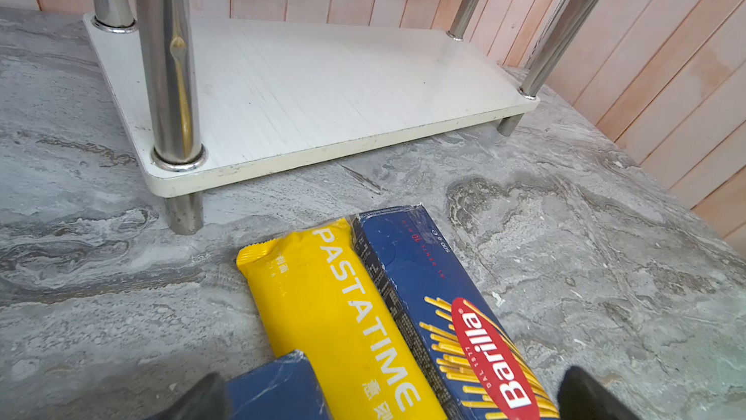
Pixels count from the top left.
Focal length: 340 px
The gap from the gripper tips to the yellow PASTATIME bag at x=323, y=310 is around 132 millimeters.
In the pointing direction, the distance still to close between the jaws and the spaghetti box at x=504, y=417 is 63 millimeters.
The spaghetti box at x=504, y=417 is positioned to the gripper's right.
